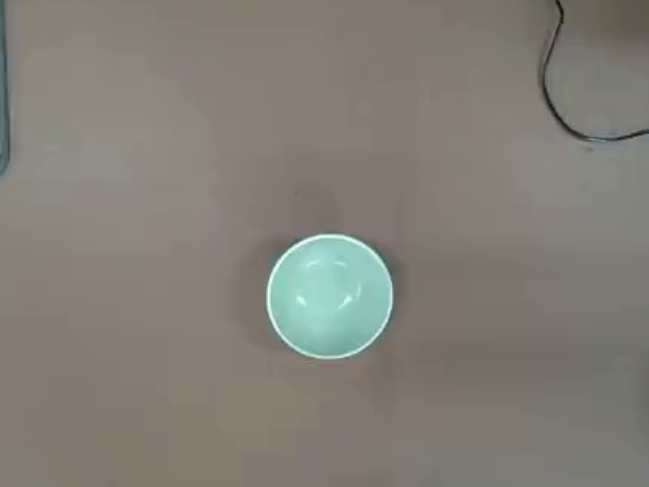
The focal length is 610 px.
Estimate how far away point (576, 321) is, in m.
0.635
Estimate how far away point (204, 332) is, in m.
0.638
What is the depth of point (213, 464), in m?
0.663
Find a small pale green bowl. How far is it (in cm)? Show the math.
Pixel: (329, 288)
Endpoints: (266, 296), (392, 296)
Size in pixels = 392 - 266 = 126 px
True size: about 12.2 cm
Depth = focal length * true size / size in pixels = 610 * 12.2 / 126 = 59.1 cm
